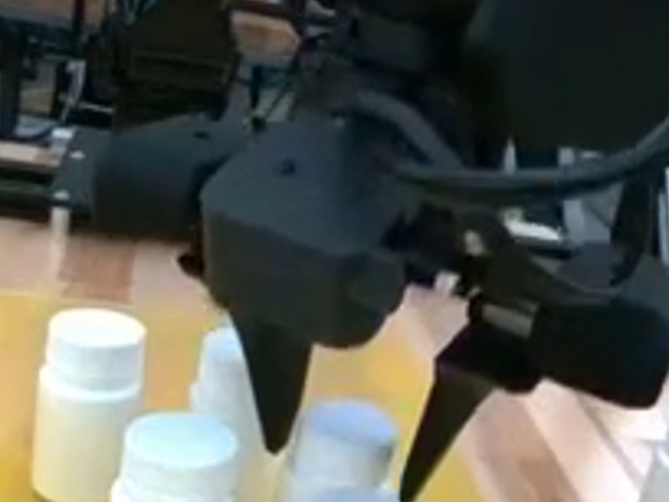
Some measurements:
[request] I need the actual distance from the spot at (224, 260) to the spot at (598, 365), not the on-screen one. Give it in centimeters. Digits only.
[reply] 10.4
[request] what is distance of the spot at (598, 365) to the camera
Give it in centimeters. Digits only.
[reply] 28.5
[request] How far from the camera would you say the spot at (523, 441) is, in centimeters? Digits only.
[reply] 54.5
